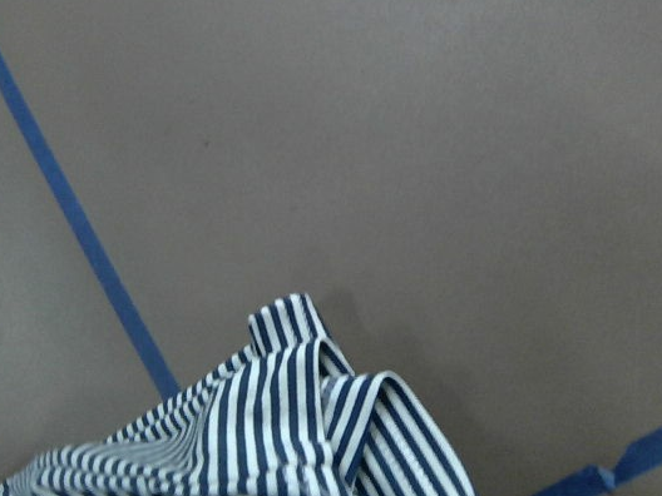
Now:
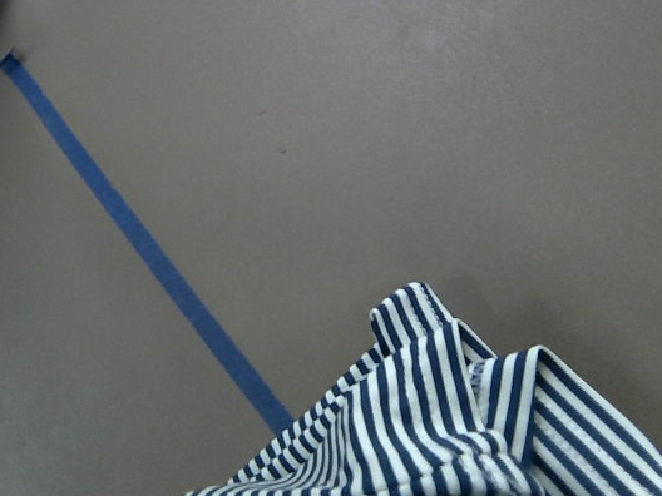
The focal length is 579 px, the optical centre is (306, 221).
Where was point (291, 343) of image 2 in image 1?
[188, 325]
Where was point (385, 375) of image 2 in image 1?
[249, 377]
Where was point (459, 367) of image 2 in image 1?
[313, 381]
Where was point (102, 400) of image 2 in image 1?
[18, 345]
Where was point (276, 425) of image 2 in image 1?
[165, 395]
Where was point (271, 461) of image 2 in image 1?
[154, 427]
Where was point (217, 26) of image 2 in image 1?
[163, 1]
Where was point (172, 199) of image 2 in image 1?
[100, 169]
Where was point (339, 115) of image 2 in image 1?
[262, 117]
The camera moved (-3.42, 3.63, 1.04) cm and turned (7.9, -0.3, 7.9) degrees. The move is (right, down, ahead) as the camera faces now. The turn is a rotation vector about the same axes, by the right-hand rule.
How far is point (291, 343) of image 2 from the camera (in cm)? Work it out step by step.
In image 1: (188, 325)
Lens distortion: small
Corrected for the turn = (188, 325) rotated by (-7.9, 0.3, -7.9) degrees = (208, 426)
Parallax in x = 208 - 291 = -83 px
Pixels from centre = 208 - 306 = -98 px
Depth = (focal length × move right - pixels from centre × move ahead) / parallax = (579 × (-3.42) - (-98) × 1.04) / (-83) = (-1980.18 - (-101.92)) / (-83) = -1878.26 / (-83) = 22.6 cm
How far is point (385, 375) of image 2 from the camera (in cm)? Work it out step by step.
In image 1: (249, 377)
Lens distortion: small
Corrected for the turn = (249, 377) rotated by (-7.9, 0.3, -7.9) degrees = (278, 473)
Parallax in x = 278 - 385 = -107 px
Pixels from centre = 278 - 306 = -28 px
Depth = (focal length × move right - pixels from centre × move ahead) / parallax = (579 × (-3.42) - (-28) × 1.04) / (-107) = (-1980.18 - (-29.12)) / (-107) = -1951.06 / (-107) = 18.2 cm
